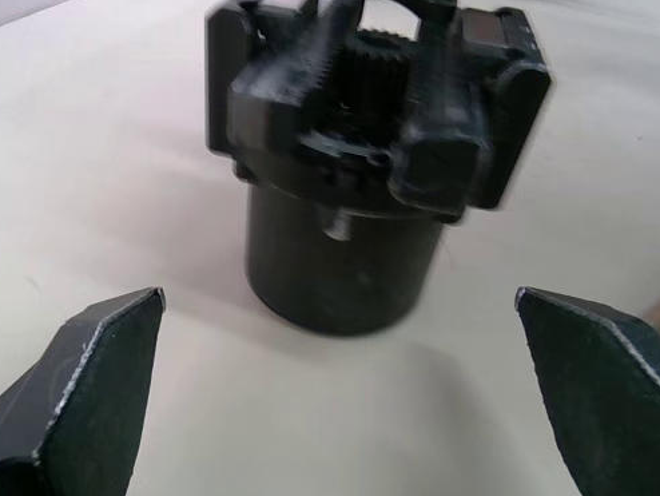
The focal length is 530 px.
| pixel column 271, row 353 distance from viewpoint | 12 centimeters |
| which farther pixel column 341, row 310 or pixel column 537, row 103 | Pixel column 341, row 310 |
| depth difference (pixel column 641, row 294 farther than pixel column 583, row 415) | 7 centimeters |
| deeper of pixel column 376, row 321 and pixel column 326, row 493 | Pixel column 376, row 321 |
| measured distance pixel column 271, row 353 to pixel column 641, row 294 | 11 centimeters |
